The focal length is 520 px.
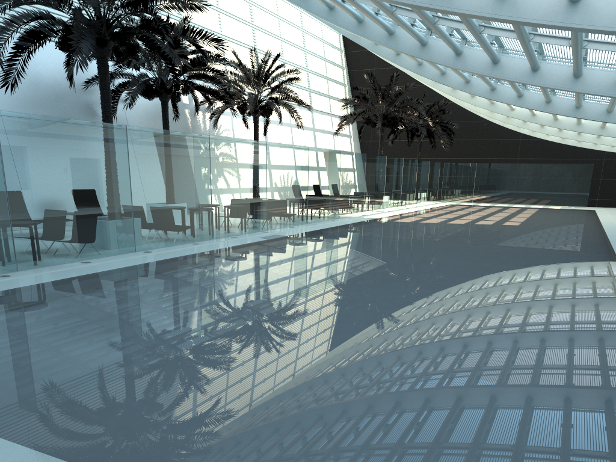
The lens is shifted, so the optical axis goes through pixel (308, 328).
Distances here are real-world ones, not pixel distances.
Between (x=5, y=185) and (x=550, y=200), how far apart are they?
33.2 meters

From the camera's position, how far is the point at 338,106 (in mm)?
37029

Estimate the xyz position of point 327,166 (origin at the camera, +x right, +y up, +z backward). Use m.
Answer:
(0.74, 6.10, -19.80)

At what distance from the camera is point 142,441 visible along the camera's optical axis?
142 inches

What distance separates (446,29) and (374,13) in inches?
70.2

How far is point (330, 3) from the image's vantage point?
14086 millimetres

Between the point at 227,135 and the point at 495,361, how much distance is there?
22601 mm

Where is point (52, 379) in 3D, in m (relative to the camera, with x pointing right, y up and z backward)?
(-2.26, -0.45, -4.64)

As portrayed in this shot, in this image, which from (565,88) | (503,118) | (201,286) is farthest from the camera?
(503,118)

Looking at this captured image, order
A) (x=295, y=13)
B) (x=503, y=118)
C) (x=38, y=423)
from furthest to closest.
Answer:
(x=295, y=13) > (x=503, y=118) > (x=38, y=423)

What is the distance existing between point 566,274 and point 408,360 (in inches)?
254

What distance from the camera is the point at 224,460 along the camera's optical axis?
3.38 metres

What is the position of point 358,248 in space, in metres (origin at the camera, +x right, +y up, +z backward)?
(1.28, 2.01, -13.20)

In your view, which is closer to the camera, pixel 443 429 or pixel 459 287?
pixel 443 429

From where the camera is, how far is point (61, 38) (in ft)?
35.8

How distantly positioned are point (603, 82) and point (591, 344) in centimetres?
922

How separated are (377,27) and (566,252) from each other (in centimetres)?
772

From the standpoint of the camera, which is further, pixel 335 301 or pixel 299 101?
pixel 299 101

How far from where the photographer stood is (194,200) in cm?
1319

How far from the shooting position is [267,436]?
3.70 metres

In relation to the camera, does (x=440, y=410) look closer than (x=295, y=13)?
Yes

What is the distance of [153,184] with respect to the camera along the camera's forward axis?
11.9m

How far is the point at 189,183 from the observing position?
1294 cm
